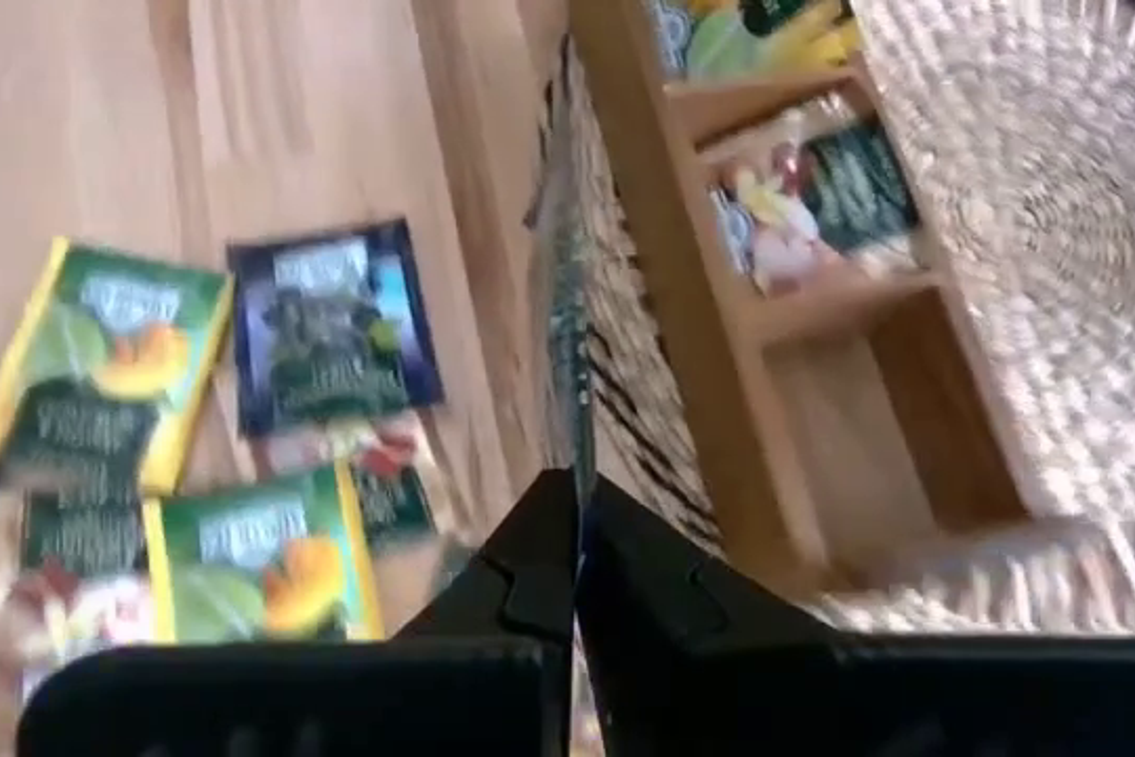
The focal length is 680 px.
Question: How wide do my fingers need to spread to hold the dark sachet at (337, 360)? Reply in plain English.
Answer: Somewhere near 0.063 m.

